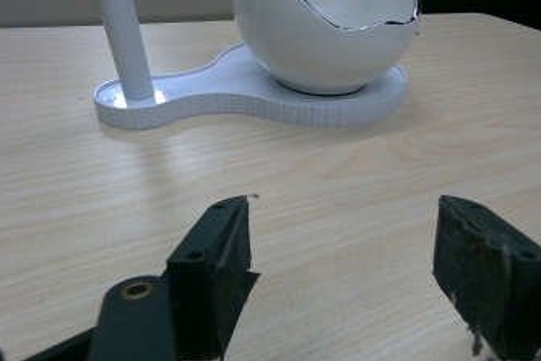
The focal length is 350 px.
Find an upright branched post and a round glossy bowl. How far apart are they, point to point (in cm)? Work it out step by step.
Upright branched post: at (125, 49), depth ≈ 22.6 cm
Round glossy bowl: at (328, 41), depth ≈ 22.0 cm
Offset in the image plane ≈ 13.1 cm
Depth offset = 22.6 - 22.0 = 0.6 cm
Total distance = sqrt(offset in the image plane^2 + depth offset^2) = sqrt(13.1^2 + 0.6^2) = 13.1 cm
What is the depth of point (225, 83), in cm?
27.0
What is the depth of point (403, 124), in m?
0.277
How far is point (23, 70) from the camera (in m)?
0.294
